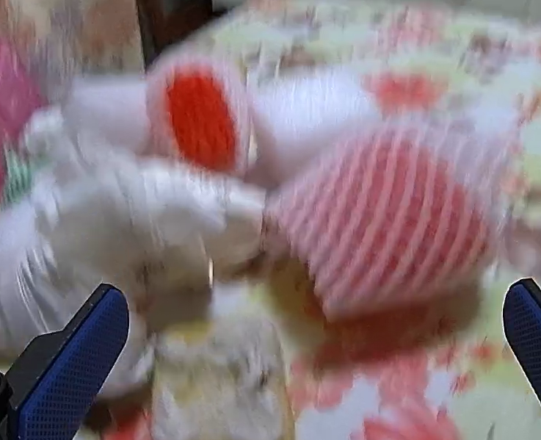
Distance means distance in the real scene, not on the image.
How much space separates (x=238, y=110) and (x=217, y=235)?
0.073 metres

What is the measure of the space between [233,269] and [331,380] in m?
0.081

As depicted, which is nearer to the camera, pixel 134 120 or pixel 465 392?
pixel 465 392

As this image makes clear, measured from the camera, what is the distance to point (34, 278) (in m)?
0.178

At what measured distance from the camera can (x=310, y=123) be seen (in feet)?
0.807

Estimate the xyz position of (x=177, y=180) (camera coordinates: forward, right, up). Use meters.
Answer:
(0.224, -0.047, 0.019)

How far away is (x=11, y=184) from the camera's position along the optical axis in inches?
10.90

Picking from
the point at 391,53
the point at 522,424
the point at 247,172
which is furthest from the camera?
the point at 391,53

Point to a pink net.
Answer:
[388, 228]

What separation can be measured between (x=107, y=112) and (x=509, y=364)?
0.250 meters

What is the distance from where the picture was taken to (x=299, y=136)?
24.4 centimetres

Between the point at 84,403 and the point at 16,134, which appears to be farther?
the point at 16,134

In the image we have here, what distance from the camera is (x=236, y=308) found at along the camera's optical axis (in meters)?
0.229

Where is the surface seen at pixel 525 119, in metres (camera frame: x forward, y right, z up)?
(0.298, 0.193, 0.073)

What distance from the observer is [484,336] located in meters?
0.193

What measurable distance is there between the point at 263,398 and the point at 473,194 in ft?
0.389

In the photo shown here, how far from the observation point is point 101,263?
0.612 feet

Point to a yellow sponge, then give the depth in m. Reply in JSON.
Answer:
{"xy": [227, 405], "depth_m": 0.164}

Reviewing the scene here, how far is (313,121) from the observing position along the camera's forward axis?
0.246 metres
